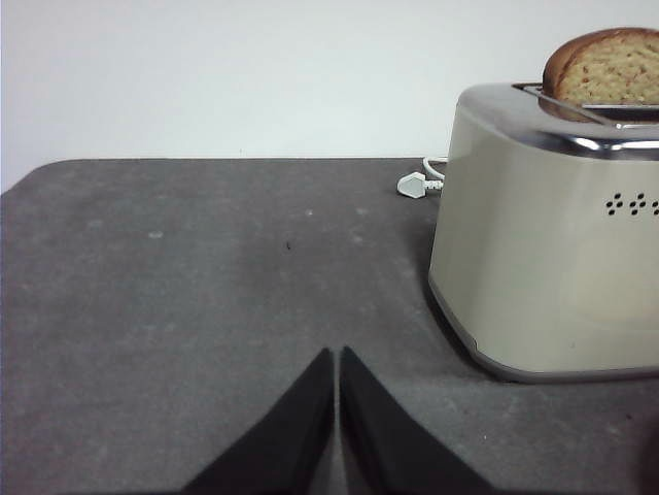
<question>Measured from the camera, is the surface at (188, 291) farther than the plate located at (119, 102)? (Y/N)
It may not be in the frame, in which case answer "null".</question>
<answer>null</answer>
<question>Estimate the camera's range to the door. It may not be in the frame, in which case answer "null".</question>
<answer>null</answer>
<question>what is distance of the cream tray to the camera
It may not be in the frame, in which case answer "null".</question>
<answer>null</answer>
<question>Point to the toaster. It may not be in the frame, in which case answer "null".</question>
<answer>(556, 237)</answer>
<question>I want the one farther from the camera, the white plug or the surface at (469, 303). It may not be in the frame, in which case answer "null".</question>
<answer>the white plug</answer>
